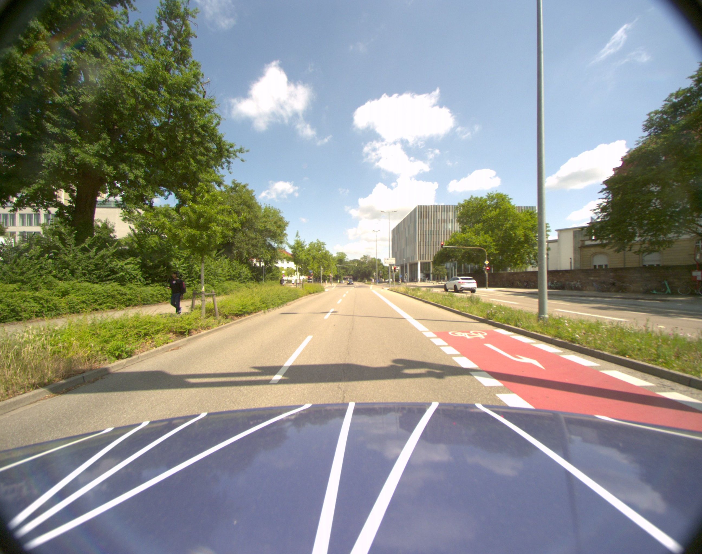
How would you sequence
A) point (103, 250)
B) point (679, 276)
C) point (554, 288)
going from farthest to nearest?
point (554, 288), point (679, 276), point (103, 250)

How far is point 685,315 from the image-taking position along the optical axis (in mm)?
11195

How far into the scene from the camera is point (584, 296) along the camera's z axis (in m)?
20.5

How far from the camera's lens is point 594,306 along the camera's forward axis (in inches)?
570

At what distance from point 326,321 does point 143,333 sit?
5.42 metres

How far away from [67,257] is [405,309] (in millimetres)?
16356

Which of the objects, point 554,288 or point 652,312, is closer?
point 652,312

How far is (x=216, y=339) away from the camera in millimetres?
7157

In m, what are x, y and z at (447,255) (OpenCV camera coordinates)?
(17.50, -4.53, 45.65)

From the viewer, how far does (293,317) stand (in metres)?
10.8

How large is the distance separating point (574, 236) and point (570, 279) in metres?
42.8

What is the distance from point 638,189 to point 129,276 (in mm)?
32335

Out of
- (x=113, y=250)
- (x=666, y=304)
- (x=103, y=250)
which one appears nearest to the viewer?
(x=113, y=250)

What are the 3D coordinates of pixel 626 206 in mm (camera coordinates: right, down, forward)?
(22489, -6027, 20196)

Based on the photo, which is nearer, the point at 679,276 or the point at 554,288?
the point at 679,276

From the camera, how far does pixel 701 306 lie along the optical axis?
46.9 feet

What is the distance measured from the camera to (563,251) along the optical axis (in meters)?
59.1

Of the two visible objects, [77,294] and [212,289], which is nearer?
[77,294]

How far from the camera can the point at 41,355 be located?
413 centimetres

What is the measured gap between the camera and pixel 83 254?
1167 cm

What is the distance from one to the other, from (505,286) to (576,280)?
10187 mm

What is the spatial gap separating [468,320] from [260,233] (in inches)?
1082

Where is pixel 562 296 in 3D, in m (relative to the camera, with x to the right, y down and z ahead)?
(18.55, 1.45, 21.80)
